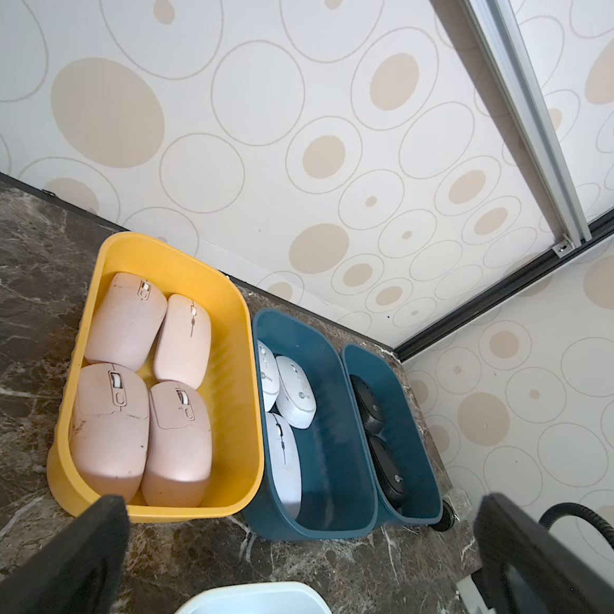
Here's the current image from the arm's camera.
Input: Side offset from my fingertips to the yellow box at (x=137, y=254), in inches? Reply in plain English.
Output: Taken left-right from the claw, the yellow box at (x=137, y=254) is located 6.6 in to the left.
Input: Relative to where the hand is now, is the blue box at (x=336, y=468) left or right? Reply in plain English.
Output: Relative to the gripper, the blue box at (x=336, y=468) is on the right.
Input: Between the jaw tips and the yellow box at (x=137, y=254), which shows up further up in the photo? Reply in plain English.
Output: In the photo, the yellow box at (x=137, y=254) appears further up.
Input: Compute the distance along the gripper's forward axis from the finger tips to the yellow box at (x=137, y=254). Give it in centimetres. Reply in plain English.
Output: In the gripper's forward direction, the gap from the tips to the yellow box at (x=137, y=254) measures 28.7 cm.
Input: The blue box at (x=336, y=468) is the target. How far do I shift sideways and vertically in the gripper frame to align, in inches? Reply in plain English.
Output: To line the gripper up with the blue box at (x=336, y=468) in its own frame, it should move 1.9 in to the right and 10.8 in down.
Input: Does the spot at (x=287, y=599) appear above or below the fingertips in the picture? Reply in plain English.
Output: The spot at (x=287, y=599) appears below the fingertips in the picture.
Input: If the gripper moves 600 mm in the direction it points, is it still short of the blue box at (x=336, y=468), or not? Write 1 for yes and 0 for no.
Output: 0
